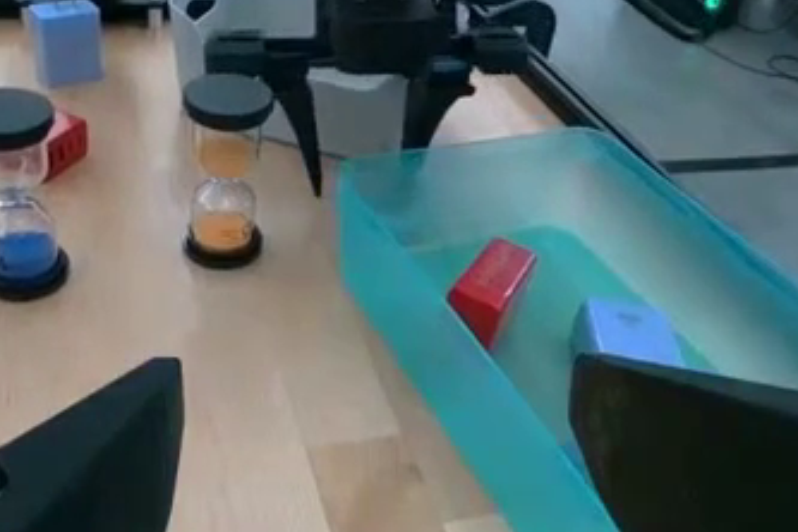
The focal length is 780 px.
**Question:** Would the orange-sand timer at (228, 99) be too far for the gripper if its fingertips can move just 200 millimetres? Answer in JSON.
**Answer:** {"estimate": true}

**Question:** Considering only straight-line distance, is the blue-sand timer at (5, 116) more than 190 millimetres from the gripper's fingertips? Answer in JSON.
**Answer:** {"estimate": true}

**Question:** From what you can see on screen, is the blue-sand timer at (5, 116) up or down from the red block at (490, 286)? Answer in JSON.
**Answer:** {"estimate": "up"}

